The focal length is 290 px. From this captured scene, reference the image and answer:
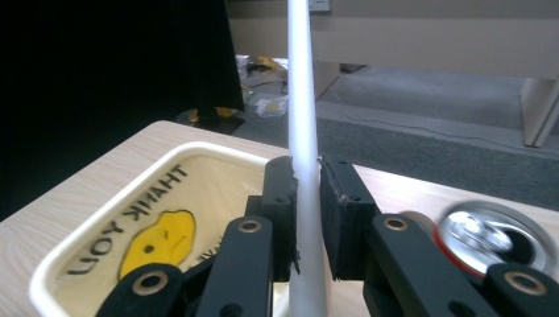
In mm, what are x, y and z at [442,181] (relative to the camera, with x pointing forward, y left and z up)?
(1241, -714, -96)

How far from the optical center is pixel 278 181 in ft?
0.278

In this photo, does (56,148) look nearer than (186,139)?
No

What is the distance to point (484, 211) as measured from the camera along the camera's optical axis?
0.552 ft

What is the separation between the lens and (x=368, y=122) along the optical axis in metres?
1.652

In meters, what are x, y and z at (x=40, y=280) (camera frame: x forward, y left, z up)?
(0.174, 0.146, -0.074)

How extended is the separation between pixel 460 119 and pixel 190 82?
1503 millimetres

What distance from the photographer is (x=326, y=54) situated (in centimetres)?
158.8

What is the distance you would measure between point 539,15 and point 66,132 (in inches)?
74.36

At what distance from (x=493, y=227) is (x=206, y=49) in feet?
4.960

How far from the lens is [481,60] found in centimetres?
125.8

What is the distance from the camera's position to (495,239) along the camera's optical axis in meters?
0.156

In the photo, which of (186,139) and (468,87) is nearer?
(186,139)

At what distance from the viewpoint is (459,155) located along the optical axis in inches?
53.17

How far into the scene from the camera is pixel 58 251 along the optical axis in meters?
0.186

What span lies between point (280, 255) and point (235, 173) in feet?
0.601

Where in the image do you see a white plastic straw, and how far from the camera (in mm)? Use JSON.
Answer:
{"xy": [302, 132], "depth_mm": 108}

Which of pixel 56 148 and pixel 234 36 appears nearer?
pixel 56 148
